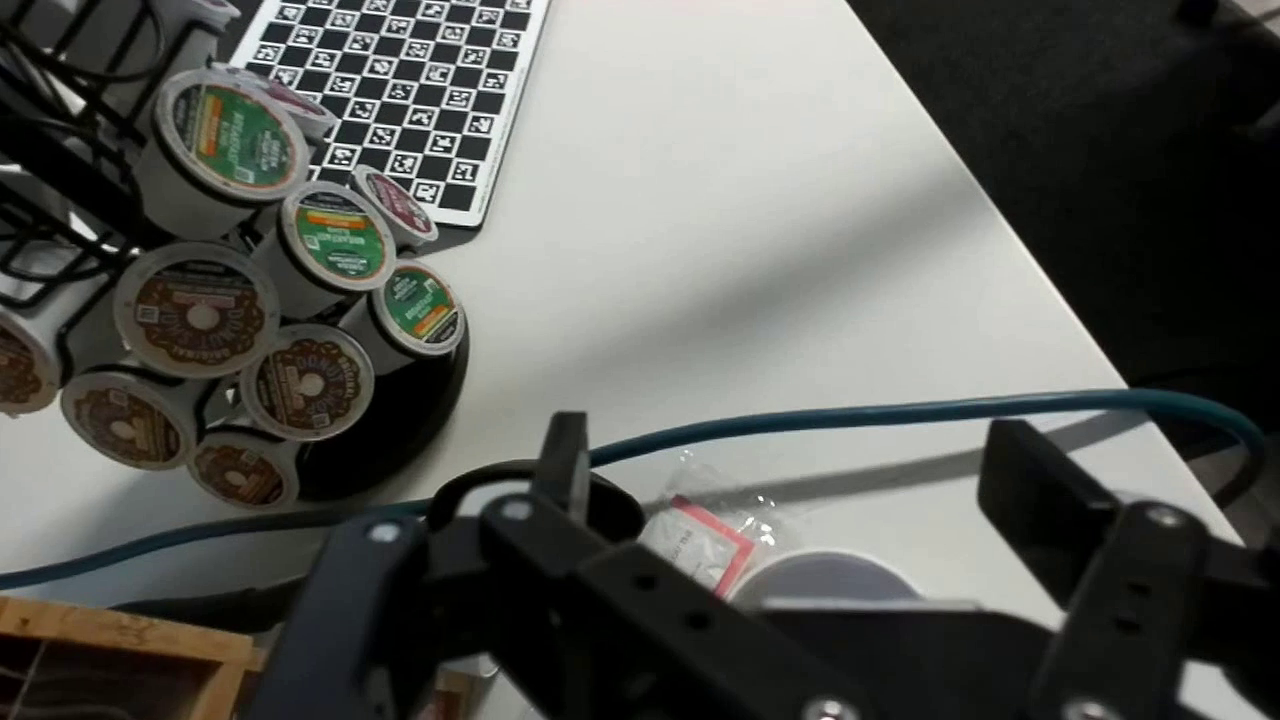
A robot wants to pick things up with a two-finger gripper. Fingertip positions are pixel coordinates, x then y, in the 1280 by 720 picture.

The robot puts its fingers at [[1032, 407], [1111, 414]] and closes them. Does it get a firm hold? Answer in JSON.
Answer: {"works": false, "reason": "finger_hits_object"}

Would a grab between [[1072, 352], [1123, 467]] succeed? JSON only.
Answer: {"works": true}

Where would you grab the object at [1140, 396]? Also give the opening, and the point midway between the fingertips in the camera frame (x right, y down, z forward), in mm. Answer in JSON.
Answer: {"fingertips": [[1081, 375], [1106, 440]], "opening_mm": 29, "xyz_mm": [179, 17, 293]}

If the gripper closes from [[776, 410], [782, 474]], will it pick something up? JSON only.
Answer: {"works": true}

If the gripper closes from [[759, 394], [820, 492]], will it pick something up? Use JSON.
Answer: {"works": true}

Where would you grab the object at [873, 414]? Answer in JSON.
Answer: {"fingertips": [[776, 401], [788, 484]]}

